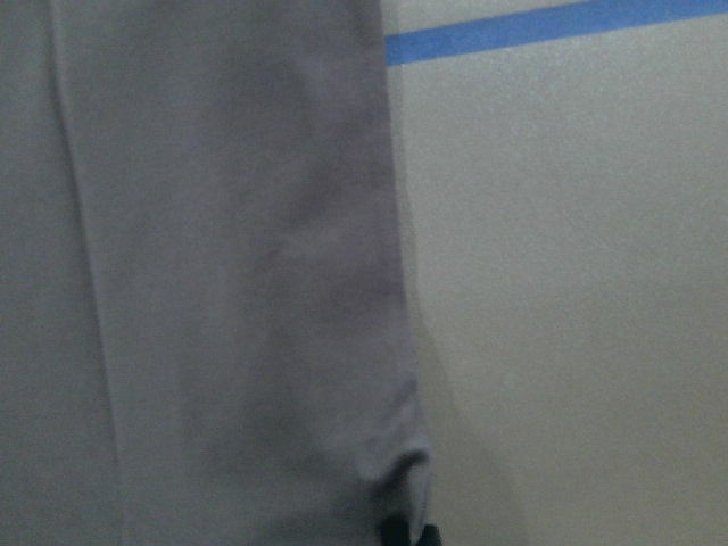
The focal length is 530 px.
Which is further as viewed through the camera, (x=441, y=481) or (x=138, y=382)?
(x=138, y=382)

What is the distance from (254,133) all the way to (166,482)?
12.5cm

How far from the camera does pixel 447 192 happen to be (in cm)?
16.8

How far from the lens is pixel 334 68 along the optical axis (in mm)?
176

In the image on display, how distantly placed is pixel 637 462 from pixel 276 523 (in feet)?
0.367

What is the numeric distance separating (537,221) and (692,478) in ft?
0.280

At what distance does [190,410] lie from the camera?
0.593ft

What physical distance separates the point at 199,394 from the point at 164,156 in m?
0.085

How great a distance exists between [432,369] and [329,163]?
75 millimetres

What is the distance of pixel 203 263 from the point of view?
0.600ft

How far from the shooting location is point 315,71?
6.93 inches

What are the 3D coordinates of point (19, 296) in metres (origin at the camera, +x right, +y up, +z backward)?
(-0.132, -0.010, -0.200)

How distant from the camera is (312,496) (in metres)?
0.167

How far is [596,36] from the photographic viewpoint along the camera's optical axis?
160 mm

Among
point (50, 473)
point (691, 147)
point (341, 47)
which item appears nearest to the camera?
point (691, 147)

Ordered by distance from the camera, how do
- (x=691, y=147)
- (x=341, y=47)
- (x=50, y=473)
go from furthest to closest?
(x=50, y=473)
(x=341, y=47)
(x=691, y=147)

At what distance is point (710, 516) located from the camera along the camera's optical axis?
0.148 metres

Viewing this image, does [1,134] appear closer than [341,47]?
No

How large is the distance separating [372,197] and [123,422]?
0.396 feet

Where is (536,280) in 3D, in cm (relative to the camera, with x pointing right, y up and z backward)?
(5.2, -0.3, -16.0)

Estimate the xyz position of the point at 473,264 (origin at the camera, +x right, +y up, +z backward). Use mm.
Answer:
(34, 2, -165)

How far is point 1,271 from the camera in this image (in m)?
0.202

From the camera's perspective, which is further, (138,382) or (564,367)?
(138,382)
